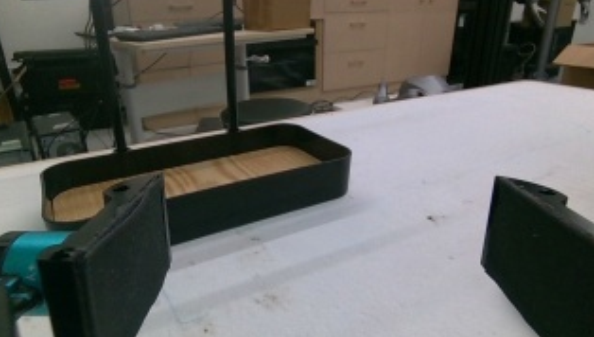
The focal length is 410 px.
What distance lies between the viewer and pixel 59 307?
61mm

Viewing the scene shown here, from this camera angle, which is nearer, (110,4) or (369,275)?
(369,275)

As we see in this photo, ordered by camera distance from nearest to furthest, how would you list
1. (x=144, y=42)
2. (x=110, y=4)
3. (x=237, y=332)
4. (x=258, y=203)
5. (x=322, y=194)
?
(x=237, y=332), (x=258, y=203), (x=322, y=194), (x=144, y=42), (x=110, y=4)

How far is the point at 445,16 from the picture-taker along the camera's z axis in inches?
133.85

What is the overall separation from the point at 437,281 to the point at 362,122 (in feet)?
0.924

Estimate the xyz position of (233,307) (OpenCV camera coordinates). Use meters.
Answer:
(-0.030, 0.066, 0.192)

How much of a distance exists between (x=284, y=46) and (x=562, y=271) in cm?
283.0

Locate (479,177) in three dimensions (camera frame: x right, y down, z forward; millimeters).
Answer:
(144, 7, 329)

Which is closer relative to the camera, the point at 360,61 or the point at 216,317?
the point at 216,317

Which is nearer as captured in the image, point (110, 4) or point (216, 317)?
point (216, 317)

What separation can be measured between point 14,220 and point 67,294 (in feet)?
0.856

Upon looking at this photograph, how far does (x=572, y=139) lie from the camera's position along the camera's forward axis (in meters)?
0.413

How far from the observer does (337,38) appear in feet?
9.765

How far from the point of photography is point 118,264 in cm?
7.1

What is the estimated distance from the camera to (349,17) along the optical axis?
295.7cm

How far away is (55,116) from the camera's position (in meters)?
1.669

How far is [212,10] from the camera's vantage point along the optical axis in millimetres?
2433

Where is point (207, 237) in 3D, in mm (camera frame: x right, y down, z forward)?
(-55, 42, 248)

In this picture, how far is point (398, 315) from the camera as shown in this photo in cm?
18.8

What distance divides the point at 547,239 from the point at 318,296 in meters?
0.138

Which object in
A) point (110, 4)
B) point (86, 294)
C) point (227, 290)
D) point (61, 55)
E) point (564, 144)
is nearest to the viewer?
point (86, 294)

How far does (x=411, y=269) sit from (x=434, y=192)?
102 millimetres
